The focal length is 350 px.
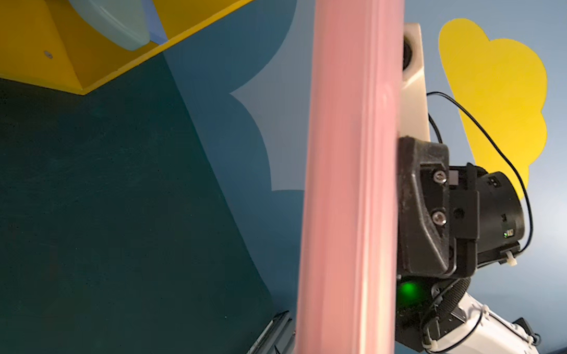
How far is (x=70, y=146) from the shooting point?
478 millimetres

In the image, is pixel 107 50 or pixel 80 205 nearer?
pixel 80 205

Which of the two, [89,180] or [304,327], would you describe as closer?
[304,327]

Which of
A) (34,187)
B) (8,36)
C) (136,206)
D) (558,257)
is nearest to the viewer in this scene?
(34,187)

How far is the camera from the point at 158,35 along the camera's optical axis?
458 mm

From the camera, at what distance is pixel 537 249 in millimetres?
630

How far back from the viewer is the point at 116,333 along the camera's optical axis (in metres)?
0.425

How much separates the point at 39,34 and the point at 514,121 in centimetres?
75.7

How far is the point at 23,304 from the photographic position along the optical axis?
36.1 centimetres

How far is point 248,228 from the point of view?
0.784 m

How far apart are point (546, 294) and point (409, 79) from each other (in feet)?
2.279

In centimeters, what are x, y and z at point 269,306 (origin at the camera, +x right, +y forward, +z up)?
(-2.2, 74.9, -25.6)

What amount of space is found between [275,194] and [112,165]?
0.338m

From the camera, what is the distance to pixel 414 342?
0.983 ft

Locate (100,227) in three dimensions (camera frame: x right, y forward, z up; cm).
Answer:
(-20.9, 46.6, -5.7)

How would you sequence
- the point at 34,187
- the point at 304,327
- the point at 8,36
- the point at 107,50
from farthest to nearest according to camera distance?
the point at 107,50, the point at 8,36, the point at 34,187, the point at 304,327

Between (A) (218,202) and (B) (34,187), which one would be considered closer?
(B) (34,187)

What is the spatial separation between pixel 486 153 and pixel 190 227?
57.5 cm

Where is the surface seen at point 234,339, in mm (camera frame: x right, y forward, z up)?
(-75, 602, -253)

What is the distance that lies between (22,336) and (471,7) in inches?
31.02

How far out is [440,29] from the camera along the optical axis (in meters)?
0.657

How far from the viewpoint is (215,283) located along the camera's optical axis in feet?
2.018

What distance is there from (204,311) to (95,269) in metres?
0.183
